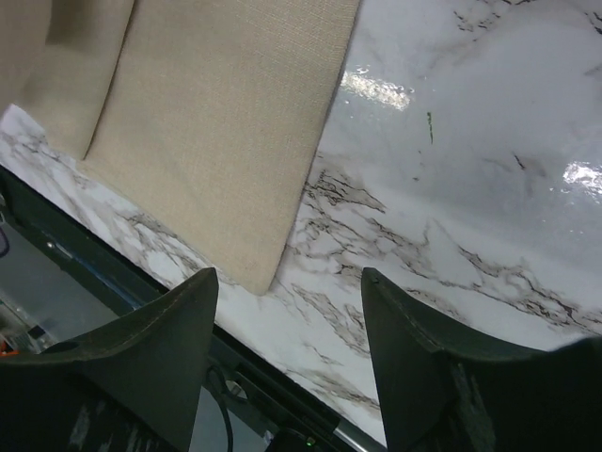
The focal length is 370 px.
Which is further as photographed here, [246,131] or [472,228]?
[246,131]

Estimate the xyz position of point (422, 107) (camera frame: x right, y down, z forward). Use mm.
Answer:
(50, -50, 153)

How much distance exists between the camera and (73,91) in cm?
25.8

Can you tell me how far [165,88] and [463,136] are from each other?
180 mm

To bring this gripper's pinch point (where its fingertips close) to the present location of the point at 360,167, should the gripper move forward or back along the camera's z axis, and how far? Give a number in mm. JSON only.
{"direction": "forward", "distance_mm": 34}

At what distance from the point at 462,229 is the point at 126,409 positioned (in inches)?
5.94

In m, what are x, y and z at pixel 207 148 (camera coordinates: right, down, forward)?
(-0.062, -0.051, 0.237)

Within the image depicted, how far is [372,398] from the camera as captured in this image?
27.7cm

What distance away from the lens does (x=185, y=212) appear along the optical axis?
0.287 metres

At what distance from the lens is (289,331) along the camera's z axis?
0.293 m

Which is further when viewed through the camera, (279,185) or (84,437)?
(279,185)

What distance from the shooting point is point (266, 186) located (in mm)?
226

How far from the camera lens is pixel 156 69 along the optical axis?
22.7 cm

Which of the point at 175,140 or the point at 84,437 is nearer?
the point at 84,437

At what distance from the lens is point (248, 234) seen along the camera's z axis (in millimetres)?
258

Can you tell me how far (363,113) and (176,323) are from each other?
0.121 meters

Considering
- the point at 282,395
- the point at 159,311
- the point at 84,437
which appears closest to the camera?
the point at 84,437

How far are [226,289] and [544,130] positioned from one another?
0.827 feet

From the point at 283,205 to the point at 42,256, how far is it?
514 millimetres

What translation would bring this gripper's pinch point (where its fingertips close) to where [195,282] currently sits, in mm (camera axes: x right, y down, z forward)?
(-31, -1, -24)

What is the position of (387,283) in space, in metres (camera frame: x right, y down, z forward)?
(0.028, 0.019, 0.124)

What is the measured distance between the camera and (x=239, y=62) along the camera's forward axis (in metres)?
0.192

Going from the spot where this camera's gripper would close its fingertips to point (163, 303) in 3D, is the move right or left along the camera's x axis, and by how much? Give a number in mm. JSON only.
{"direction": "left", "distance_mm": 34}

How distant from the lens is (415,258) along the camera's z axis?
193 millimetres

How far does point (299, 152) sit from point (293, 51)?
0.050 metres

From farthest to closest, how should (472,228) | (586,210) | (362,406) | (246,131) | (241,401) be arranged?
(241,401) → (362,406) → (246,131) → (472,228) → (586,210)

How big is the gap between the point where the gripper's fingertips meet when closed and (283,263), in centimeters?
10.5
